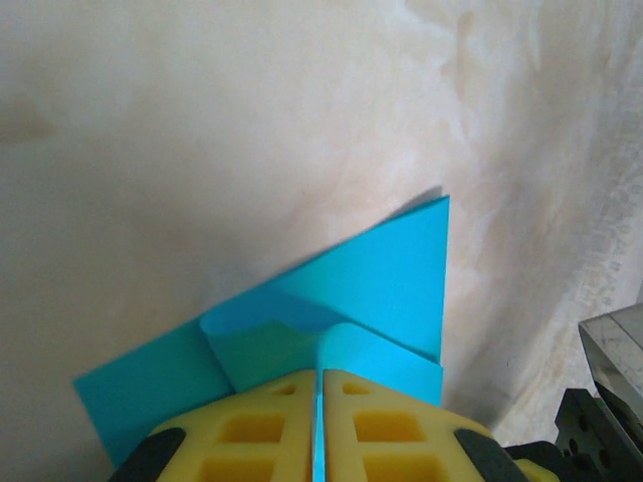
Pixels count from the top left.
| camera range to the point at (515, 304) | 18.5 centimetres. |
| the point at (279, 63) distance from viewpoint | 6.8 centimetres. |
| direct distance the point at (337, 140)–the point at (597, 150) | 20.4 centimetres. |
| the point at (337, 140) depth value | 8.1 centimetres. |
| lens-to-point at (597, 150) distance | 21.5 centimetres. |
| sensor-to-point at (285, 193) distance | 7.5 centimetres. |
